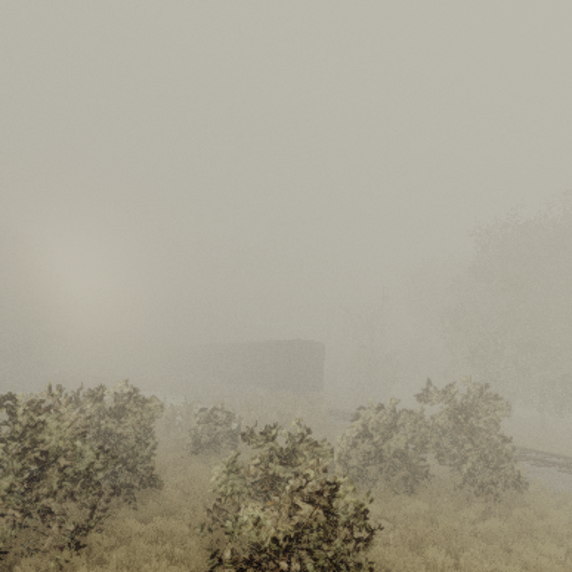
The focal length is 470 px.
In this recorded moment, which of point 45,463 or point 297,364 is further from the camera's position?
point 297,364

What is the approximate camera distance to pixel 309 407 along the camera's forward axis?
1001 inches

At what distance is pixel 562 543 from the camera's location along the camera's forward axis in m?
9.10

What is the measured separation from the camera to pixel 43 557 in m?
8.18

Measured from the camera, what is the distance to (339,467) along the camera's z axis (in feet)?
43.6

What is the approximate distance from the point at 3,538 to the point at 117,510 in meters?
3.73

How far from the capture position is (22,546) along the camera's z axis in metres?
8.20

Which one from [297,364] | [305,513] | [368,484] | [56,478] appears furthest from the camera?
[297,364]

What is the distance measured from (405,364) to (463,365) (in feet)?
53.1

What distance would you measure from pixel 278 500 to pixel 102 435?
722 cm

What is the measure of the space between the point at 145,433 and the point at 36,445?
164 inches

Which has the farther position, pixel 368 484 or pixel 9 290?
pixel 9 290

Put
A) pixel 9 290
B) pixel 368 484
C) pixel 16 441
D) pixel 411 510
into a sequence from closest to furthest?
1. pixel 16 441
2. pixel 411 510
3. pixel 368 484
4. pixel 9 290

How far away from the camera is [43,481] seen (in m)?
8.27

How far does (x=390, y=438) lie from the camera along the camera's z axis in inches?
508

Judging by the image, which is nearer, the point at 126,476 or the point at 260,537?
the point at 260,537

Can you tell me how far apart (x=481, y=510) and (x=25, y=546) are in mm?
9991

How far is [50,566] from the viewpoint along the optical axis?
301 inches

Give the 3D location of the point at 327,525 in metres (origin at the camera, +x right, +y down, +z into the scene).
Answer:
(0.58, 3.30, 6.11)
